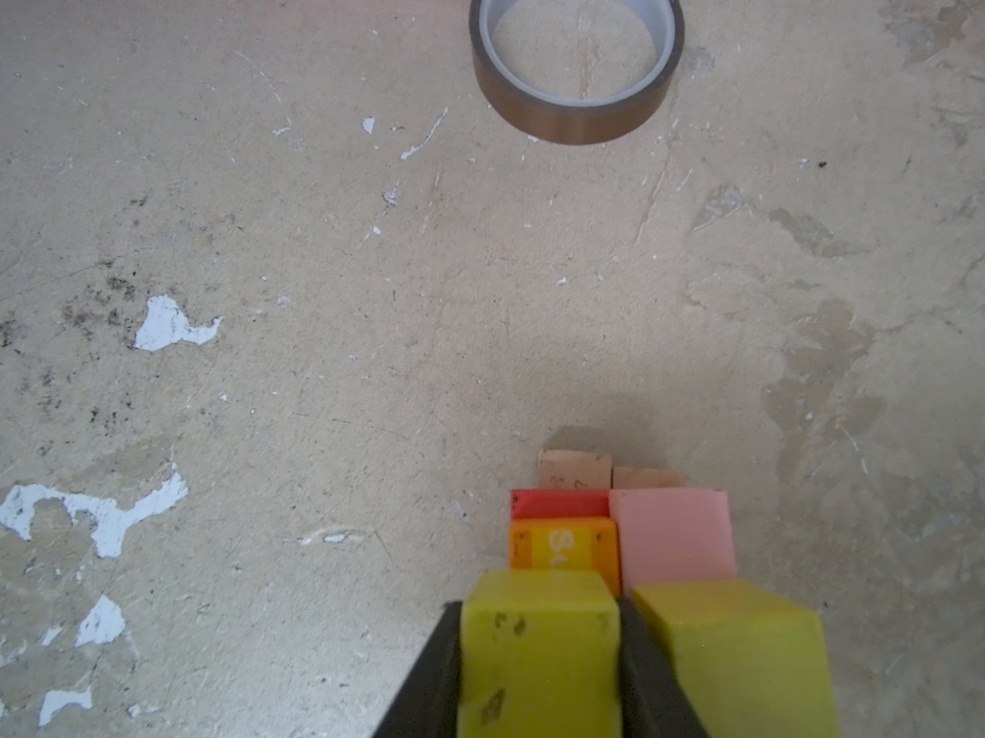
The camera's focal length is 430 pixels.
As viewed by the camera, the gripper fingers sit, relative to the pink block @ (673, 535), on the left.
In the camera's frame, moving the red block @ (559, 502) to where the pink block @ (673, 535) is takes 2.9 cm right, 0.4 cm down and 1.5 cm back.
The move from the pink block @ (673, 535) to the orange-and-yellow block @ (562, 545) in camera left/right, up/down and forward/back is 2.9 cm left, 0.2 cm down and 0.1 cm back.
